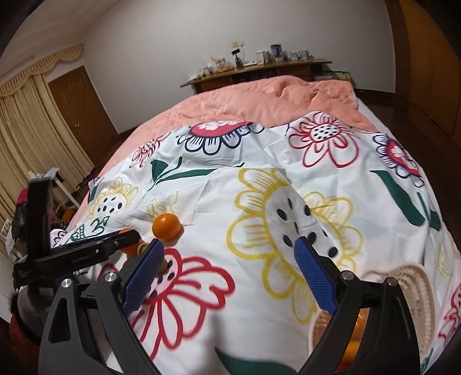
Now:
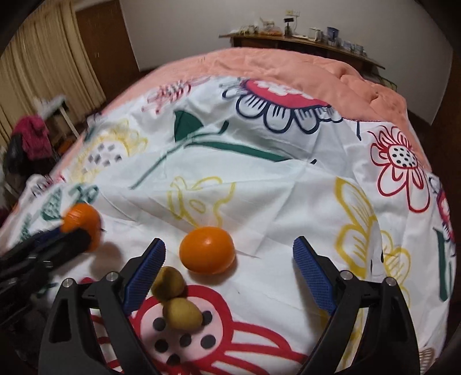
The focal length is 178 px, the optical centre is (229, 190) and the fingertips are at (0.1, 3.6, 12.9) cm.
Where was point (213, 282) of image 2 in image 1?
[172, 244]
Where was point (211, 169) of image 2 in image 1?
[170, 190]
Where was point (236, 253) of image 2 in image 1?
[182, 225]
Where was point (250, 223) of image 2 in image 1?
[187, 209]
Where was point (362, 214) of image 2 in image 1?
[262, 182]
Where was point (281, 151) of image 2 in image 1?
[217, 166]
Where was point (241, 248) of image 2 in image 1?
[184, 222]
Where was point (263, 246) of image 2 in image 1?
[194, 217]
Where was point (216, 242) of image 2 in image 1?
[168, 218]
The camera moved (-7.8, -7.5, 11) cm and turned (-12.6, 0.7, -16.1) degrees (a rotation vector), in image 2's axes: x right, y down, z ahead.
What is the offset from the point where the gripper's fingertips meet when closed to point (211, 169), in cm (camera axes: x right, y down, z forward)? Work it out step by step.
Match in image 1: (170, 190)
Lens distortion: too large to triangulate
Depth by eye ≈ 18.5 cm
Right of the camera = (x - centre x) * depth / focal length = (211 - 229) * 18.5 / 178 = -1.9 cm
Down from the camera = (y - centre y) * depth / focal length = (169 - 190) * 18.5 / 178 = -2.2 cm
Offset = (right, down, depth) - fingertips = (-1.9, -2.2, 18.5) - (0.1, 3.6, 12.9) = (-2.0, -5.8, 5.6) cm
Would the fingertips close on that exact spot? no
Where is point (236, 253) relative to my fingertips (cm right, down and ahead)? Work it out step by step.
Match in image 1: (182, 225)
Lens distortion: small
Corrected for the turn = (182, 225) rotated by (12.6, -0.7, 16.1) degrees = (178, 171)
Shift in y = 171 - 253 = -82 px
Pixels from centre = 171 - 190 = -19 px
Depth = (focal length * move down - pixels from centre * move ahead) / shift = (178 * (-7.5) - (-19) * 11) / (-82) = (-1335 - (-209)) / (-82) = -1126 / (-82) = 13.7 cm
Right of the camera ≈ 0.6 cm
Down from the camera ≈ 5.1 cm
Offset = (right, down, depth) - fingertips = (0.6, 5.1, 13.7) - (0.1, 3.6, 12.9) = (0.5, 1.5, 0.8) cm
Would the fingertips close on that exact spot? maybe
